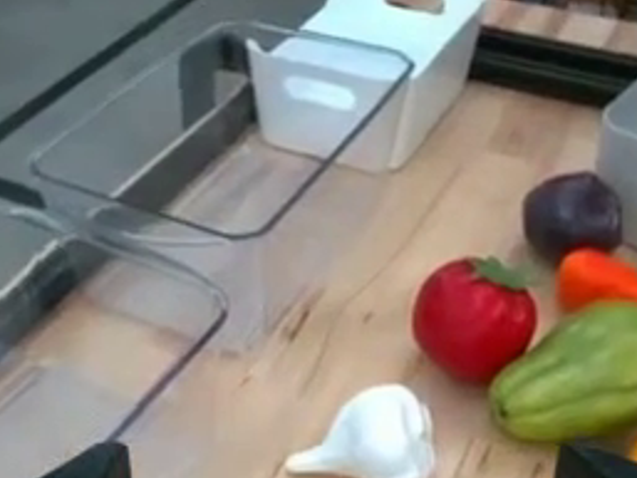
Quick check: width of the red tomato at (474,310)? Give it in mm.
The real width of the red tomato at (474,310) is roughly 66 mm.

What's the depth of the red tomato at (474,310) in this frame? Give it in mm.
Relative to the camera, the red tomato at (474,310) sits at a depth of 427 mm.

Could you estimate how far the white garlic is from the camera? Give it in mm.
From the viewpoint of this photo, the white garlic is 377 mm away.

